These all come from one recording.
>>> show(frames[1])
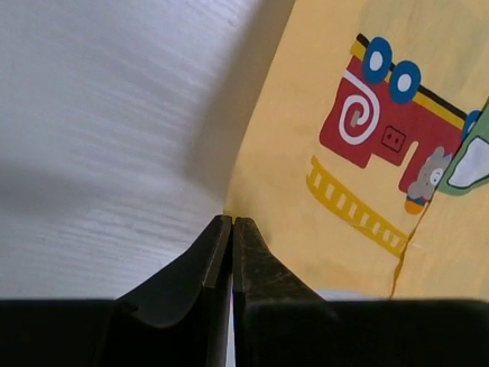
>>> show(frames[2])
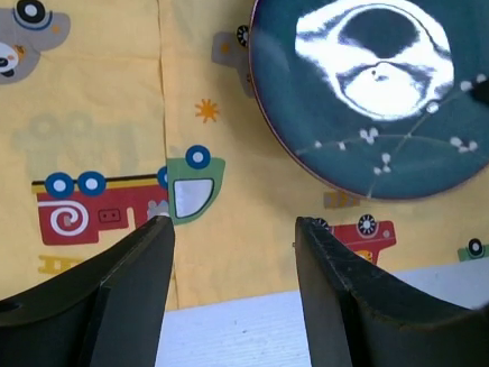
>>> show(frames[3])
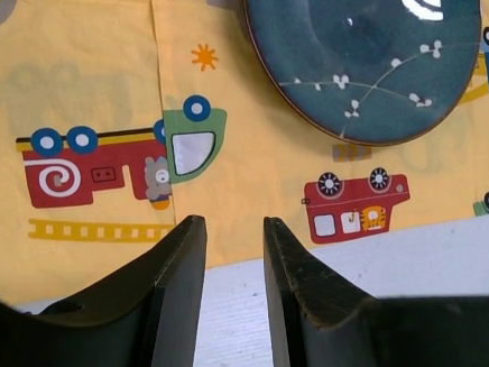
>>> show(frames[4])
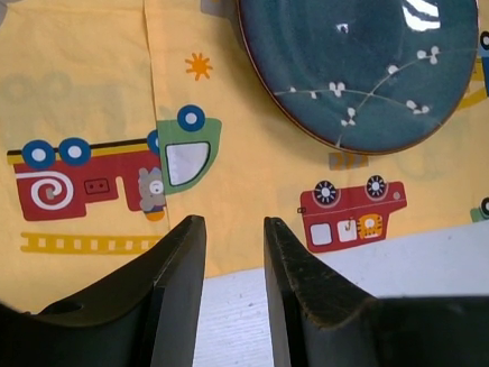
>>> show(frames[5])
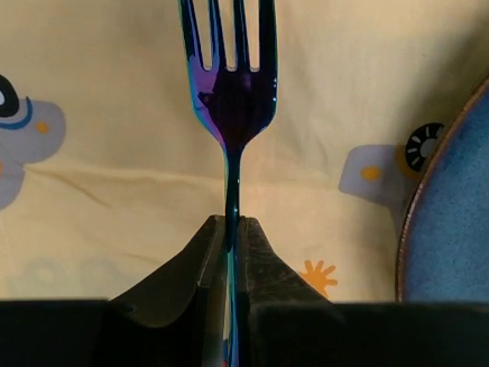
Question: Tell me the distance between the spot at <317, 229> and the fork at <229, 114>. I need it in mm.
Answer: 67 mm

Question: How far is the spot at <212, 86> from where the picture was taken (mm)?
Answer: 125 mm

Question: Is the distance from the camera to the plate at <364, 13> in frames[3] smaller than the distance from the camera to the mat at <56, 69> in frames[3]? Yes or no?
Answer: no

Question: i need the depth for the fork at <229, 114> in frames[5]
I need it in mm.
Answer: 127 mm

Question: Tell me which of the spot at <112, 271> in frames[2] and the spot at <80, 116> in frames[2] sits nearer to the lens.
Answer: the spot at <112, 271> in frames[2]

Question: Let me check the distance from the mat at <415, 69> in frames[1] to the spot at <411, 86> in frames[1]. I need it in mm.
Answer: 7 mm

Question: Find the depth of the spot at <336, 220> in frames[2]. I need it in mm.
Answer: 377 mm

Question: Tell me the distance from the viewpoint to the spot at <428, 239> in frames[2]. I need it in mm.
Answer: 411 mm

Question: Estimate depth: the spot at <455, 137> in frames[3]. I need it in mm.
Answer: 392 mm

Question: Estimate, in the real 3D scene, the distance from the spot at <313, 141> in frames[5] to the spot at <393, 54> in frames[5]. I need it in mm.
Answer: 39 mm

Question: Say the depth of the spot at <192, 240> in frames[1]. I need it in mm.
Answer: 178 mm

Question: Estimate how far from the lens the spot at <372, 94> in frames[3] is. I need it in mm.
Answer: 344 mm

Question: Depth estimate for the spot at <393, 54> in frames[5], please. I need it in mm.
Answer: 140 mm

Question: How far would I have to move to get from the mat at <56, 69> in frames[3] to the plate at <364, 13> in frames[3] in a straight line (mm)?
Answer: 234 mm

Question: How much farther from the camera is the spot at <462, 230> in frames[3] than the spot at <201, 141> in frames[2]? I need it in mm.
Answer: 65 mm

